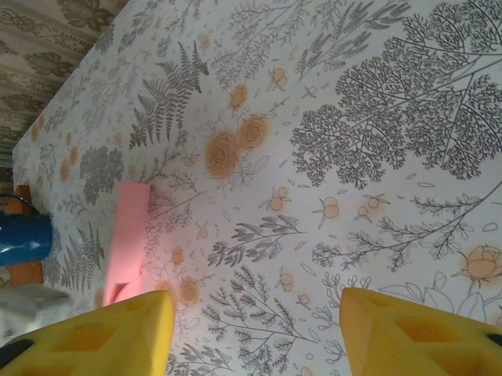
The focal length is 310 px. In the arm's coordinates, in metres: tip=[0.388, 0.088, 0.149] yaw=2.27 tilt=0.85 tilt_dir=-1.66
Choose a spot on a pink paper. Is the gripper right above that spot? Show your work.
Pink paper: pixel (131, 217)
Where the gripper would land: (385, 260)
Gap right in the image ≈ -0.273 m
Gap up in the image ≈ 0.037 m
Image right, in the arm's axes = (cos(yaw), sin(yaw)) = (cos(2.27), sin(2.27)) = (-0.644, 0.765)
Image up, in the arm's axes = (-sin(yaw), cos(yaw)) = (-0.765, -0.644)
Move = gap right × image right + gap up × image up = -0.273 × (-0.644, 0.765) + 0.037 × (-0.765, -0.644) = (0.148, -0.233) m
New position = tip + move = (0.388, 0.088) + (0.148, -0.233) = (0.536, -0.145) m
Length of the move = √(0.148² + (-0.233)²) = 0.276 m
Lined up (within 0.02 m)? 0.276 ≥ 0.02, so no
